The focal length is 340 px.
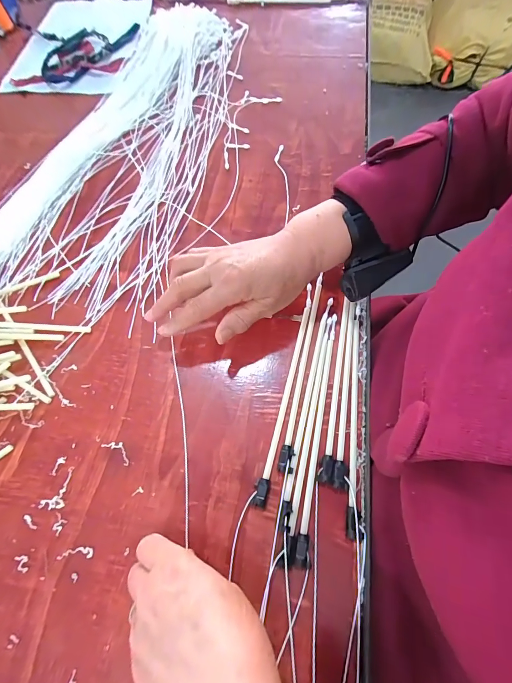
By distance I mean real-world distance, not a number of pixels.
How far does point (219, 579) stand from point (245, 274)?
0.726 ft

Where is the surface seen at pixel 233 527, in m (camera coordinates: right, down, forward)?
(-0.019, 0.157, 0.286)

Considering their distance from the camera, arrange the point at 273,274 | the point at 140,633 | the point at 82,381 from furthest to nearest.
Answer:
the point at 82,381 > the point at 273,274 > the point at 140,633

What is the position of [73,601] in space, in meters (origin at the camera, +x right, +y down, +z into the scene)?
(-0.146, 0.207, 0.271)

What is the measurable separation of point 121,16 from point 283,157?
52.9cm

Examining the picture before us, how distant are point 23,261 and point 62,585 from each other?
35.1 centimetres

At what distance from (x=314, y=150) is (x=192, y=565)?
48.8 cm

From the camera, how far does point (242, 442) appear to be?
1.039ft

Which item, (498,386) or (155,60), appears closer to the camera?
(498,386)

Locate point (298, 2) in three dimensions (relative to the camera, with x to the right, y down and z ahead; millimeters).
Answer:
(80, -634, 635)

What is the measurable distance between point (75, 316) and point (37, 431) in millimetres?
127

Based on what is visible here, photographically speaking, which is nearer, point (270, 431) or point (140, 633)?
point (140, 633)

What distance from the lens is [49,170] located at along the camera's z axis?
0.48m

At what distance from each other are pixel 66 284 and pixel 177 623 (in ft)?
1.15

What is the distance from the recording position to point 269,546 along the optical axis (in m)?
0.28

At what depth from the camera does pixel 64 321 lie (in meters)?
0.38

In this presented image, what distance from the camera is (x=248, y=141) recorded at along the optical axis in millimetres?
481

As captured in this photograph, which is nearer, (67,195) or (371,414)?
(371,414)

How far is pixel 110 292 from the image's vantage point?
1.277 feet

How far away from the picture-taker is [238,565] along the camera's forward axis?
0.914 ft

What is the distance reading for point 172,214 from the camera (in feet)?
1.42

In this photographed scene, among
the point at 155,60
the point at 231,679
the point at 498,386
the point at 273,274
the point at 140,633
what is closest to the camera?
the point at 498,386

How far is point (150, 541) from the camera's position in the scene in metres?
0.25
